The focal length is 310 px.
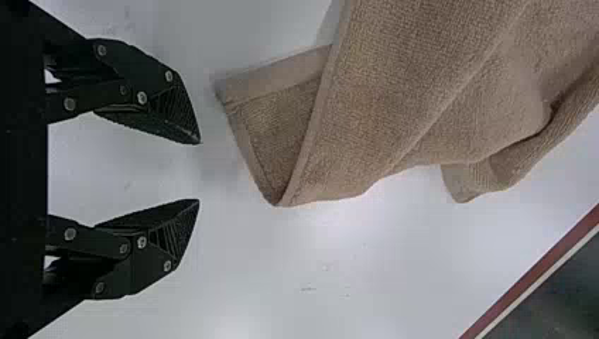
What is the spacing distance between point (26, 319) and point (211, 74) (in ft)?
0.454

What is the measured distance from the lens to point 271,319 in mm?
318

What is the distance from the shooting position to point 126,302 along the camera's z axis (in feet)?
0.825

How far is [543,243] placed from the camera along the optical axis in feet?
1.296

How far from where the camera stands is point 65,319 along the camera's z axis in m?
0.242

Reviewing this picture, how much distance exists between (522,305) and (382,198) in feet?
10.236

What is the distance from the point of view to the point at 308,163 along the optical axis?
19.2cm

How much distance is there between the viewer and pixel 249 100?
0.192 m

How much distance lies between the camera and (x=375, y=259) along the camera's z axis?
314mm

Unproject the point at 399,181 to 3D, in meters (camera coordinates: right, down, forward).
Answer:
(0.083, 0.012, 0.268)

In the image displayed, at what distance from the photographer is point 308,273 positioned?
29.7 centimetres

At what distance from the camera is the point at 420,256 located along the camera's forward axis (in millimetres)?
335

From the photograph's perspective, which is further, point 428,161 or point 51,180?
point 428,161

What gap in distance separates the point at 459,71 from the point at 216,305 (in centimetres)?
27.4

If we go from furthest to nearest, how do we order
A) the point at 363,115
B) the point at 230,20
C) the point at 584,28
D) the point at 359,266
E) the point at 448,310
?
the point at 448,310
the point at 359,266
the point at 584,28
the point at 363,115
the point at 230,20

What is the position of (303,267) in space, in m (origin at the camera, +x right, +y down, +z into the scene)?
(-0.001, 0.094, 0.290)

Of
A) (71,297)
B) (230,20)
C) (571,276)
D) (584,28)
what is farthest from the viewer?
(571,276)

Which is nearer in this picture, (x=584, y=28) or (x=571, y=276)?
(x=584, y=28)

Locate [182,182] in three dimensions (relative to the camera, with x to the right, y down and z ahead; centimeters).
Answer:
(-8.3, 1.0, 21.1)

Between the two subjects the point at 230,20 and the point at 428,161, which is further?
the point at 428,161

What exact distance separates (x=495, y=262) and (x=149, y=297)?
15.53 inches

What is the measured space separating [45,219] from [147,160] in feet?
0.302

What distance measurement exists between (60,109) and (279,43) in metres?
0.117
